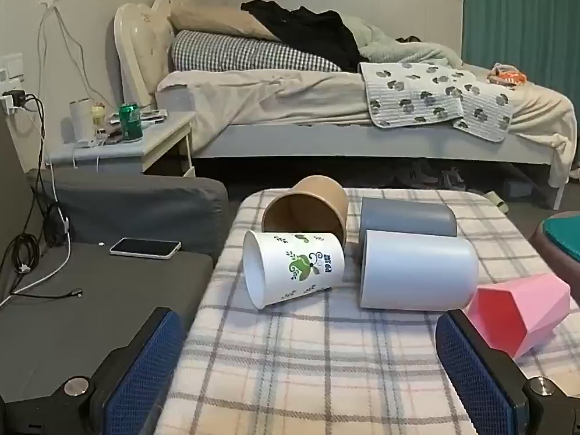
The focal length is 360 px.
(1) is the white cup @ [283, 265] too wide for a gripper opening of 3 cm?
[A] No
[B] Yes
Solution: B
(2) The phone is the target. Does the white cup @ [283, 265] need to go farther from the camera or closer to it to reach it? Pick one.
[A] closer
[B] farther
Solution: B
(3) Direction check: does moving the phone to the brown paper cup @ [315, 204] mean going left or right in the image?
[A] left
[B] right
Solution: B
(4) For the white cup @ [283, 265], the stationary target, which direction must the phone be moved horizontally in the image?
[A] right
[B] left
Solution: A
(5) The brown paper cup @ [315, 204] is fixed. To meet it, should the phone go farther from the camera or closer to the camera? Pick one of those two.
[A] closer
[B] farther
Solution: A
